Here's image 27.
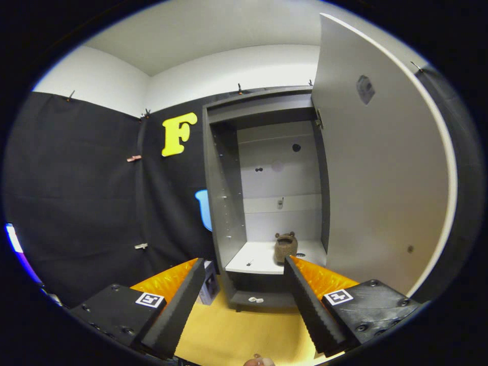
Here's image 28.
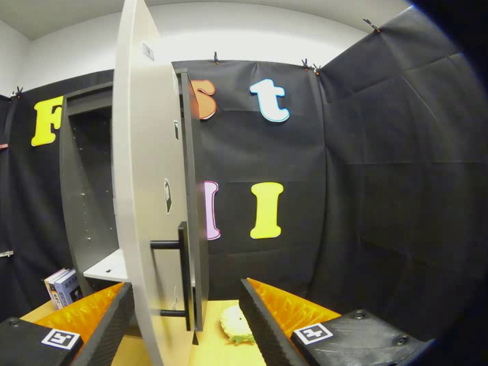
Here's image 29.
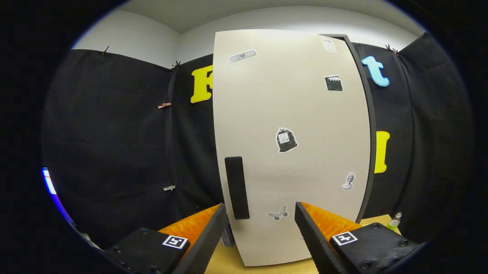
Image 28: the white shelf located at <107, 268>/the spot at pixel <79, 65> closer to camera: The white shelf located at <107, 268>
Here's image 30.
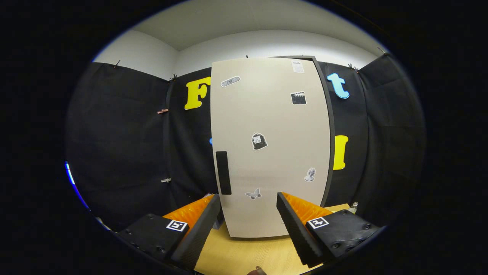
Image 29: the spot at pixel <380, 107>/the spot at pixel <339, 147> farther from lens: The spot at pixel <380, 107>
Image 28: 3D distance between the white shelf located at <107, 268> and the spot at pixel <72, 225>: 181 mm
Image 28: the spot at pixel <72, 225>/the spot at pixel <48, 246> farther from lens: The spot at pixel <48, 246>
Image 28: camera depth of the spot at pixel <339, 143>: 999 mm
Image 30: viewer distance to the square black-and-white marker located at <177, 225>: 62 mm
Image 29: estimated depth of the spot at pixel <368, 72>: 577 mm
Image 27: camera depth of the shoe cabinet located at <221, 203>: 509 mm
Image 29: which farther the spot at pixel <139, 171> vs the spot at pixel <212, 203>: The spot at pixel <212, 203>
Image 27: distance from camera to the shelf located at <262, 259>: 511 mm
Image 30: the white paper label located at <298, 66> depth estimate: 294 mm
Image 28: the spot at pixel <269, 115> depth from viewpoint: 1016 mm
